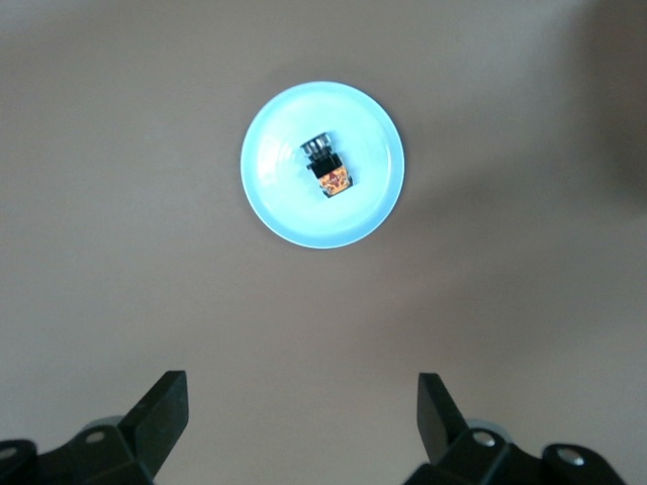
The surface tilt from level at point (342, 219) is 5 deg.
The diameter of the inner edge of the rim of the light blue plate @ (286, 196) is 173 millimetres.
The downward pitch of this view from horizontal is 78 deg.
